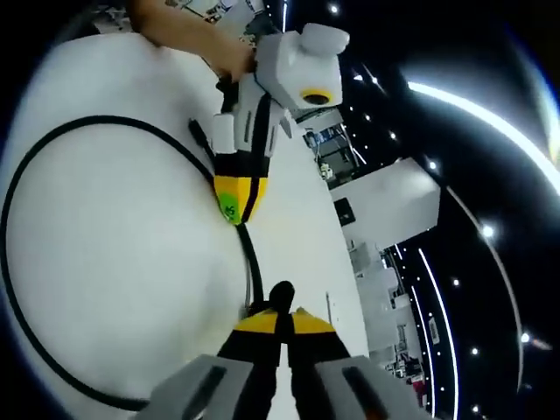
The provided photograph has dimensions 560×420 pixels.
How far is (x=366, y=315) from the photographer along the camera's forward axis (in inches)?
33.43

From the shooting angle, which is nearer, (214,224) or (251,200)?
(214,224)

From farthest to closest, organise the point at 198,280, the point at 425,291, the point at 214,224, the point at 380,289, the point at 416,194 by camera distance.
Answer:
the point at 425,291
the point at 416,194
the point at 380,289
the point at 214,224
the point at 198,280

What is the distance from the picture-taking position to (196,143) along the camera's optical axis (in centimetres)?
16.1

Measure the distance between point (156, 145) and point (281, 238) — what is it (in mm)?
199

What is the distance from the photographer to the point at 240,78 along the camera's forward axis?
114mm

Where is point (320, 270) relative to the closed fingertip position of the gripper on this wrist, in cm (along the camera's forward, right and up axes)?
(25.6, 7.0, -4.9)

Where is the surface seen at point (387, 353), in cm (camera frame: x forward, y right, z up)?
(132.7, 108.4, -135.9)

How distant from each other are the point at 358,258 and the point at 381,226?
32.43 inches

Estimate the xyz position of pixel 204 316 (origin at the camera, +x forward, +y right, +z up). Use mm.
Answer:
(103, -52, -62)

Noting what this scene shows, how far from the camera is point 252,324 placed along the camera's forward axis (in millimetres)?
86

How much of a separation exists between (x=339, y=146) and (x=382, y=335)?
6.113 meters

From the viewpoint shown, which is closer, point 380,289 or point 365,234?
point 380,289

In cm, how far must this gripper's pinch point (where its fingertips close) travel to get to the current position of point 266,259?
8.4

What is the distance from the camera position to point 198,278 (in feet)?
0.371

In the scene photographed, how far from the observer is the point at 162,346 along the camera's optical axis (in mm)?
66

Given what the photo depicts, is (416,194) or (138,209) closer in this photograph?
(138,209)

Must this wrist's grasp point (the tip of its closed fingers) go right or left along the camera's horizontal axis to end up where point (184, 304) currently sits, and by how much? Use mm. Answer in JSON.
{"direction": "left", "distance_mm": 72}

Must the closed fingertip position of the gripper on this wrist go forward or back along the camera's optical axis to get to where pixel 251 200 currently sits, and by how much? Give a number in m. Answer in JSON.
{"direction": "forward", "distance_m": 0.048}

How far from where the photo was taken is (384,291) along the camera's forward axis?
89.9 centimetres

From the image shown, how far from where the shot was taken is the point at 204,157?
0.545 ft

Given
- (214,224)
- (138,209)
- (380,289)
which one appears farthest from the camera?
(380,289)

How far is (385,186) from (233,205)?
10.771ft

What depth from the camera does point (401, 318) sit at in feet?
16.934

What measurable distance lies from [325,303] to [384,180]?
3210 mm

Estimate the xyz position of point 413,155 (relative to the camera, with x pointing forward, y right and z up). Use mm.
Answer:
(2897, 2670, 1379)

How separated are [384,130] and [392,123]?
52.0cm
